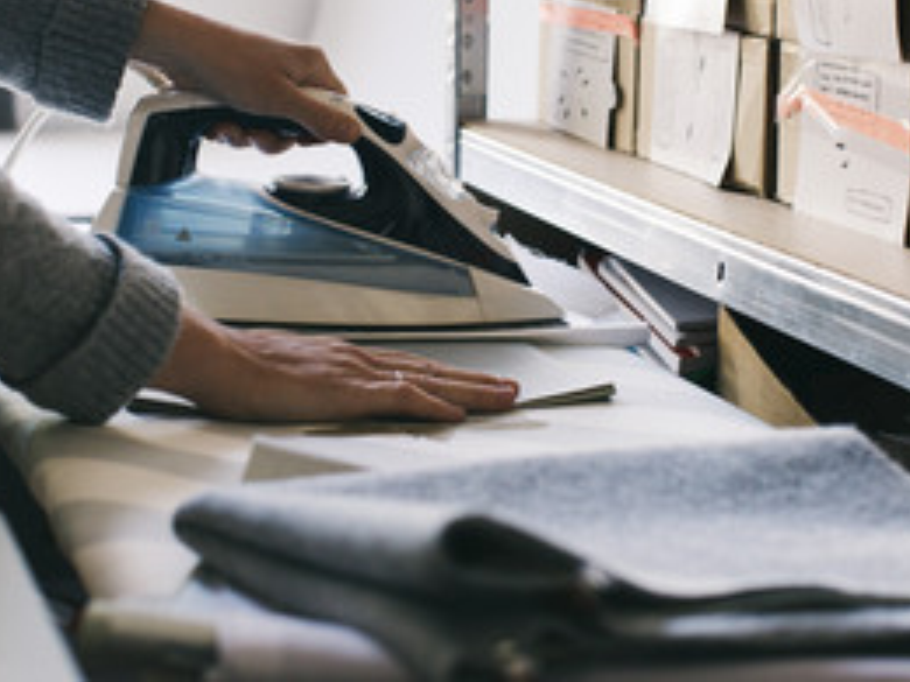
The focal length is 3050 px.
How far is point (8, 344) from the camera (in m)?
1.840
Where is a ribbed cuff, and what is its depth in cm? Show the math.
Pixel: (113, 344)
Edges: (64, 414), (166, 271)
Apparent span = √((166 - 64)² + (414 - 271)²) = 176 px
Actual span ≈ 10.8 cm
Distance from the camera = focal length × actual span / apparent span = 3050 × 10.8 / 176 = 187.2 cm
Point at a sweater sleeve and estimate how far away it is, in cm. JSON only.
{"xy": [43, 22], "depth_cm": 223.9}
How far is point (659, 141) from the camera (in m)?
2.535
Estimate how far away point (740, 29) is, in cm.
239.1
